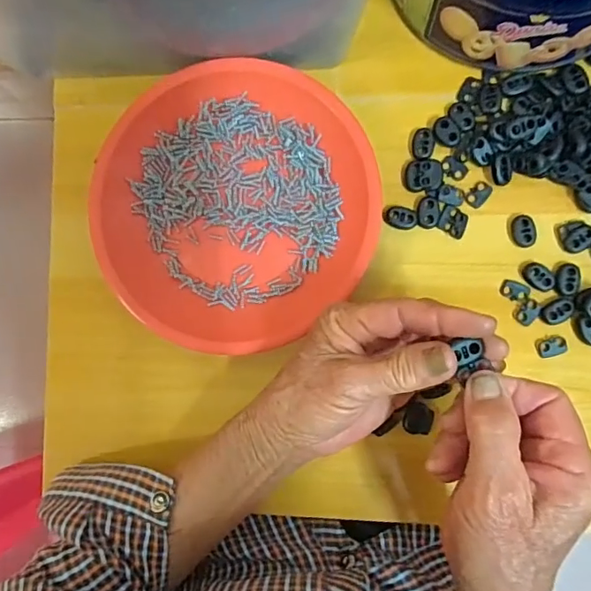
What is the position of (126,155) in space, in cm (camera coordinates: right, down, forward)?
(-11.9, -9.8, 35.0)

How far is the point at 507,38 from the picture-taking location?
1.048 ft

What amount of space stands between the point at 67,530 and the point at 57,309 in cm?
15.5

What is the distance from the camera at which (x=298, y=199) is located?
1.169 ft

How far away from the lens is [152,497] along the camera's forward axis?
0.302m

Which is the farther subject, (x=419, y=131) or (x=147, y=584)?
(x=419, y=131)

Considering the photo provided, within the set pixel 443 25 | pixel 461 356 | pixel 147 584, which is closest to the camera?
pixel 461 356

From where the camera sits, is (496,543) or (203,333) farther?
(203,333)

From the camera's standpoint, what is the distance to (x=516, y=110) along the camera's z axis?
1.163ft

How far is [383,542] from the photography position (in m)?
0.360

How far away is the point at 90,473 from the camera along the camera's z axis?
329 millimetres

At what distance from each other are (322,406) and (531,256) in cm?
18.8

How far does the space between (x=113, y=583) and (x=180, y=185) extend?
267mm

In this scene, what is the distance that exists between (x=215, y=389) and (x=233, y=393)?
0.014 m

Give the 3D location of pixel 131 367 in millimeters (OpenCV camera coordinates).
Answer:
(-123, 54, 365)

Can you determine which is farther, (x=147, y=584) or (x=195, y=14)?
(x=195, y=14)

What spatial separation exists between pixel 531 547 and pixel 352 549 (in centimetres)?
14.6

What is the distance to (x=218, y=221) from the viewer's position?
360 mm

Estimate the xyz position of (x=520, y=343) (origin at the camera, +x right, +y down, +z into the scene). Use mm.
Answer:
(153, 33, 347)

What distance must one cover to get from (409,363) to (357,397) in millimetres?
33

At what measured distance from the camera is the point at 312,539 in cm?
35.1

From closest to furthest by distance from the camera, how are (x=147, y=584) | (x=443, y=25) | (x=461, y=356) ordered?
(x=461, y=356) → (x=147, y=584) → (x=443, y=25)

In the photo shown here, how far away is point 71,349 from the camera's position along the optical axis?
1.196 feet
